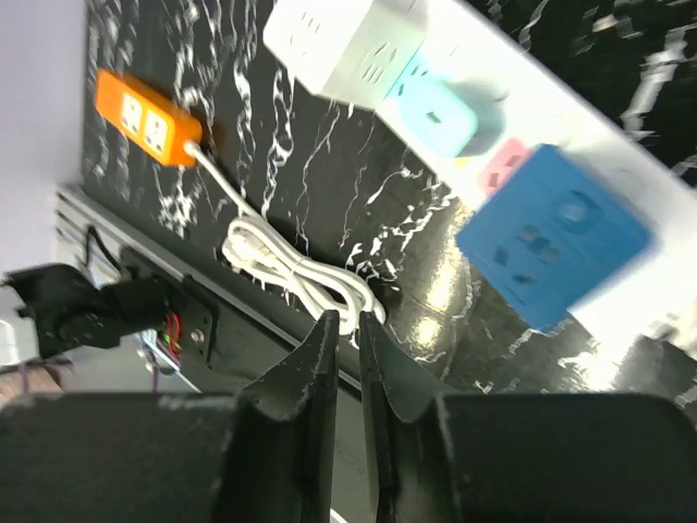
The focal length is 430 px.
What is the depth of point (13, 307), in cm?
37.3
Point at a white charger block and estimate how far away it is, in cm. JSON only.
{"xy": [346, 49], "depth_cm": 22.6}
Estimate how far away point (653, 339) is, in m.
0.231
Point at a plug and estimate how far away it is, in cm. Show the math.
Position in the image: (134, 108)
Edges: (132, 139), (162, 96)
Span in pixels = √((162 - 132)² + (139 - 96)²) = 52 px
Actual span ≈ 5.7 cm
Distance = focal length · actual span / span in pixels = 430 · 5.7 / 52 = 47.1 cm
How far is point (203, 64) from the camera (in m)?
0.424
